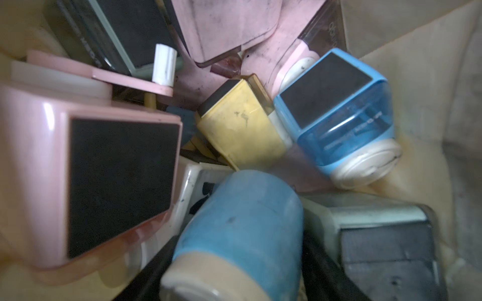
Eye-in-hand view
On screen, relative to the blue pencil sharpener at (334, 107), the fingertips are lower.
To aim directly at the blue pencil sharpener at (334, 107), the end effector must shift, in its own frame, up.
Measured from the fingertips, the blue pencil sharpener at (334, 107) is 9.1 cm away.
